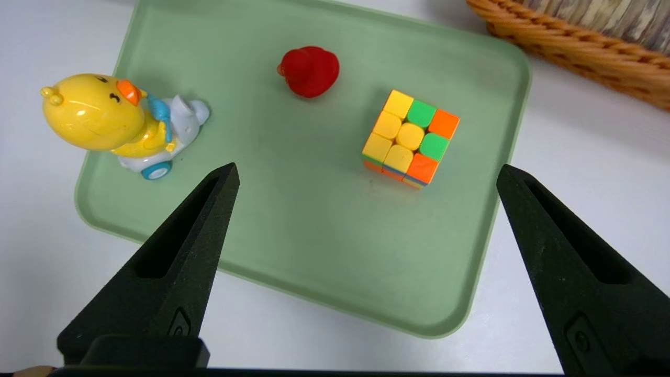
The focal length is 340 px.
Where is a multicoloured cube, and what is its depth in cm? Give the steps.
Pixel: (415, 127)
Edge pixels: (375, 124), (443, 156)
Size in pixels = √((443 - 375)² + (156 - 124)²) = 75 px
Real size ≈ 5.5 cm
Distance = focal length × real size / size in pixels = 340 × 5.5 / 75 = 24.9 cm
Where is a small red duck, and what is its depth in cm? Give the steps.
Pixel: (308, 68)
Edge pixels: (291, 50), (329, 88)
Size in pixels = √((329 - 291)² + (88 - 50)²) = 54 px
Real size ≈ 4.5 cm
Distance = focal length × real size / size in pixels = 340 × 4.5 / 54 = 28.3 cm
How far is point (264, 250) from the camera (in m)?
0.31
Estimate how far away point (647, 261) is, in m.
0.28
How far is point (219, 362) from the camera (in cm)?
31.1
